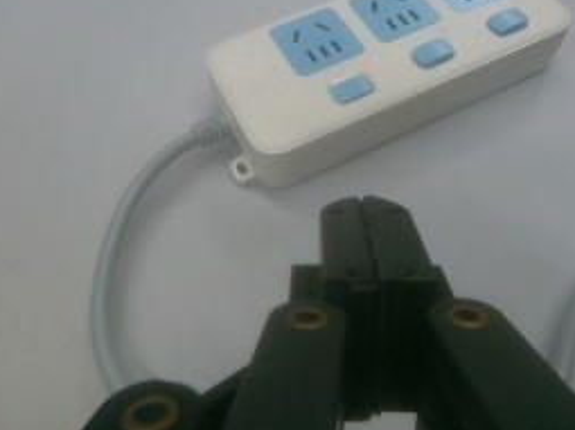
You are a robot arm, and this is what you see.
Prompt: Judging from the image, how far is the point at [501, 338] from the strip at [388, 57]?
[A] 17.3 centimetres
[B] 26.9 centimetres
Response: A

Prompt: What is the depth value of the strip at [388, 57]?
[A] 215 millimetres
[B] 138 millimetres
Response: A

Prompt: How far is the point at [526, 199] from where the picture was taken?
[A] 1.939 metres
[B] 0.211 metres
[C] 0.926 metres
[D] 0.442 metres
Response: B

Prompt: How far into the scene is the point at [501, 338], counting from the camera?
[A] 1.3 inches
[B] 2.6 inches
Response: B

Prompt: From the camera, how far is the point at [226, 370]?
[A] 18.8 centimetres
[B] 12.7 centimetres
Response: A

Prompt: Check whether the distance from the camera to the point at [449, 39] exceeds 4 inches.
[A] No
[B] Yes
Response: B

